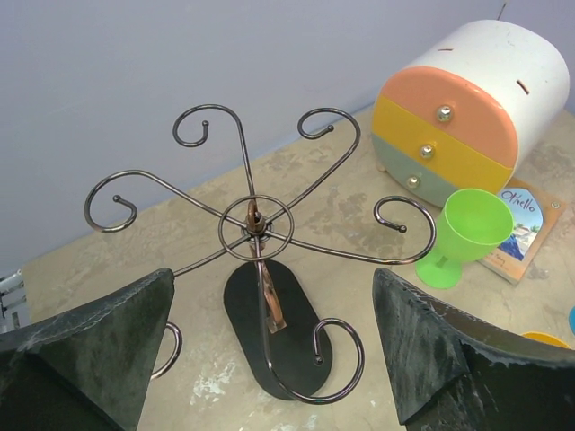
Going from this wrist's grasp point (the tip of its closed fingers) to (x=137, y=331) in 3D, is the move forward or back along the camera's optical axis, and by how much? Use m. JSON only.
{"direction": "back", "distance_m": 0.036}

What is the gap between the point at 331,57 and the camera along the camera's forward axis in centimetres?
64.1

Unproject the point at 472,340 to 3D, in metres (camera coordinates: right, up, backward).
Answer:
(0.039, -0.026, -0.075)

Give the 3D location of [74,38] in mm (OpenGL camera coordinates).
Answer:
(-257, 213, -407)

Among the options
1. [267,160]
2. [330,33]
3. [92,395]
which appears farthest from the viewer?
[267,160]

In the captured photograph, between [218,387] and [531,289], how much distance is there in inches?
19.95

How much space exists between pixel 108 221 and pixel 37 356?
64.0 cm

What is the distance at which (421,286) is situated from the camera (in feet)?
1.846

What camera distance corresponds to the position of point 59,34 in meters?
0.398

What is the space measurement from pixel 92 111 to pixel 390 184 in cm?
50.6

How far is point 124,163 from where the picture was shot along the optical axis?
57.0 centimetres

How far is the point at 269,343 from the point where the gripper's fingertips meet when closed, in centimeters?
39.1

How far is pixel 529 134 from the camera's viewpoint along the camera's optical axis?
0.454 m

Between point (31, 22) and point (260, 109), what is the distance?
1.142ft

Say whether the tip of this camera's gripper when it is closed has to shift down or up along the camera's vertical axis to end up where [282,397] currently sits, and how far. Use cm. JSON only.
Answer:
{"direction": "down", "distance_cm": 21.9}

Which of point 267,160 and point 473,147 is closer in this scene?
point 473,147

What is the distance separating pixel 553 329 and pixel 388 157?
368 millimetres

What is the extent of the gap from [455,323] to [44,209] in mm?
638

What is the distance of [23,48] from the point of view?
1.277 ft

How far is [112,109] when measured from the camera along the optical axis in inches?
19.49

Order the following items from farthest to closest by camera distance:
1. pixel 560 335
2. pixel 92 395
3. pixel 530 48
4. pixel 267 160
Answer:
1. pixel 267 160
2. pixel 560 335
3. pixel 530 48
4. pixel 92 395

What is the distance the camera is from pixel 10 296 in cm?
59.5

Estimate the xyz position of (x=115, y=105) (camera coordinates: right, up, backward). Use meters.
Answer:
(-0.251, 0.161, -0.492)

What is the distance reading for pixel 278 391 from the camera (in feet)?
1.557

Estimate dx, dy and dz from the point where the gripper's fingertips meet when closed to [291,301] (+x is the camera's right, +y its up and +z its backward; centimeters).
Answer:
(0.7, -10.2, -38.9)

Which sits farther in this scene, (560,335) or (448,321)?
(560,335)

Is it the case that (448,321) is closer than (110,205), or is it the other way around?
(448,321)
